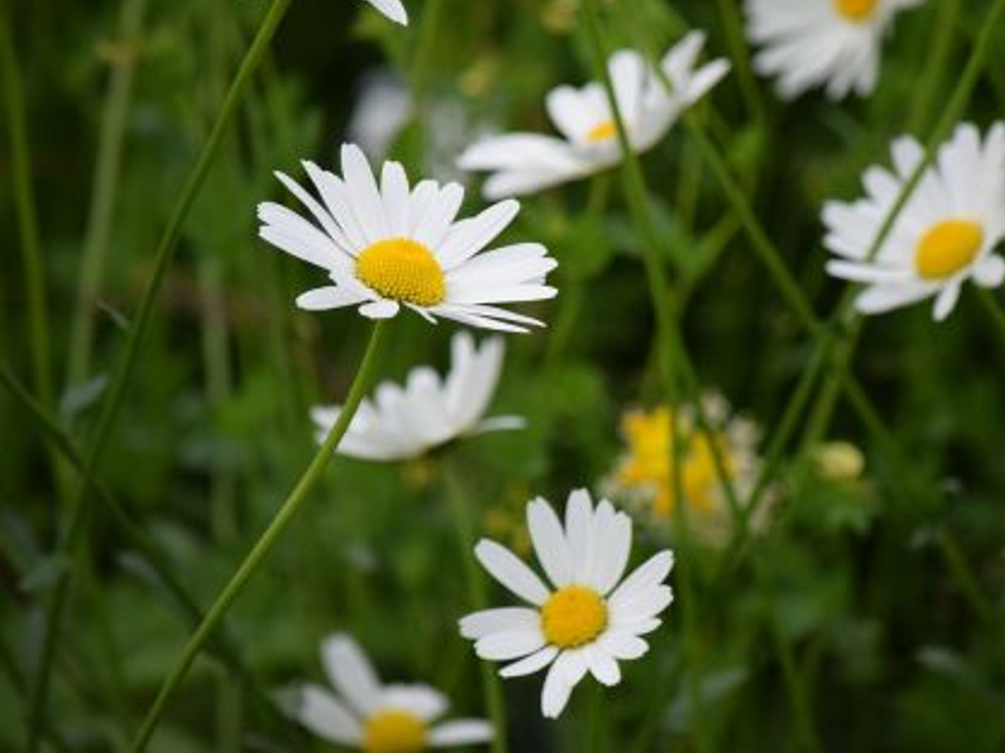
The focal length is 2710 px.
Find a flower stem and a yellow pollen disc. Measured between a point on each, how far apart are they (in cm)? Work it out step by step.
Flower stem: at (263, 540), depth ≈ 40.4 cm
Yellow pollen disc: at (402, 273), depth ≈ 41.8 cm
Difference across the image ≈ 4.5 cm
Depth difference = 41.8 − 40.4 = 1.4 cm
Distance = √(difference across the image² + depth difference²) = √(4.5² + 1.4²) = 4.7 cm
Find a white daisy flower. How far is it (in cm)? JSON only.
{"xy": [405, 248], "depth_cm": 42.3}
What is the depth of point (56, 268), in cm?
77.7
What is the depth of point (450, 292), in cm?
42.6
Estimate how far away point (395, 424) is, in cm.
50.0
